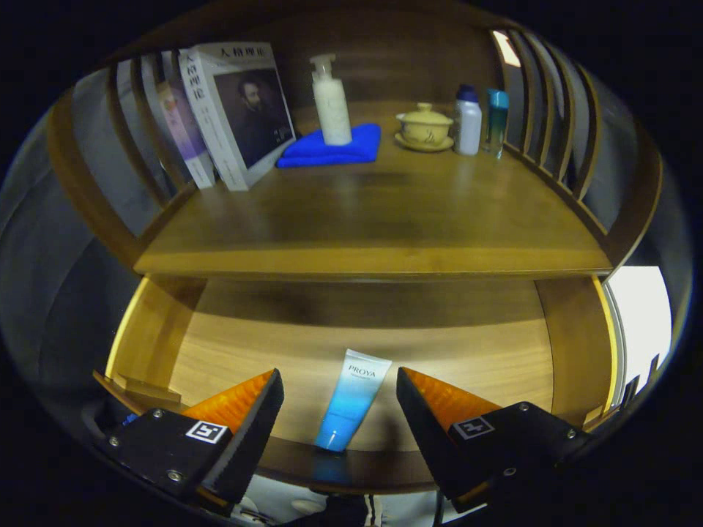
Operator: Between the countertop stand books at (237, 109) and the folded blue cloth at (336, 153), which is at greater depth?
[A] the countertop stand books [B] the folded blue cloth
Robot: B
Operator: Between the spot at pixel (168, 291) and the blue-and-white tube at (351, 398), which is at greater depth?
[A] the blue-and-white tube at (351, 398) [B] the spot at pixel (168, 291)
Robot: B
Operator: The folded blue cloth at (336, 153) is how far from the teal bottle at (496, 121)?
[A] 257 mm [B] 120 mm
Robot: A
